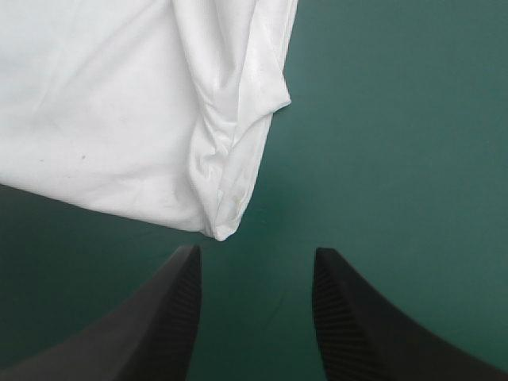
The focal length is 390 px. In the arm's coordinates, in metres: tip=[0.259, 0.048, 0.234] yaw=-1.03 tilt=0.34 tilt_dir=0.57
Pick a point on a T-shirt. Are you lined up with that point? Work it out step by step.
T-shirt: pixel (225, 225)
Where the gripper would land: (255, 214)
Gap right in the image ~ -0.021 m
Gap up in the image ~ -0.007 m
Image right, in the arm's axes = (cos(yaw), sin(yaw)) = (cos(-1.03), sin(-1.03)) = (0.515, -0.857)
Image up, in the arm's axes = (-sin(yaw), cos(yaw)) = (0.857, 0.515)
Move = gap right * image right + gap up * image up = -0.021 * (0.515, -0.857) + (-0.007) * (0.857, 0.515) = (-0.017, 0.014) m
New position = tip + move = (0.259, 0.048) + (-0.017, 0.014) = (0.242, 0.062) m
Length of the move = sqrt((-0.017)**2 + 0.014**2) = 0.022 m
Lined up (within 0.02 m)? 0.022 >= 0.02, so no
